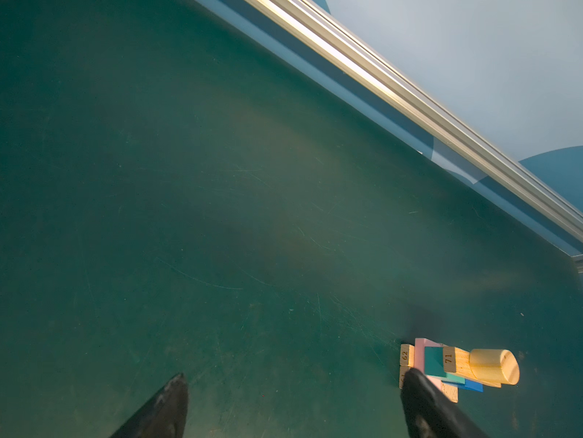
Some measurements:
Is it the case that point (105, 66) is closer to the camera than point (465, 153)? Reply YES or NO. YES
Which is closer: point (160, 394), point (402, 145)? Point (160, 394)
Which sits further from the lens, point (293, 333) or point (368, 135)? Point (368, 135)
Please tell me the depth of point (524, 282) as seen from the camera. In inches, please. 18.9 in
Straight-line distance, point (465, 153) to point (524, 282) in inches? 11.8 in
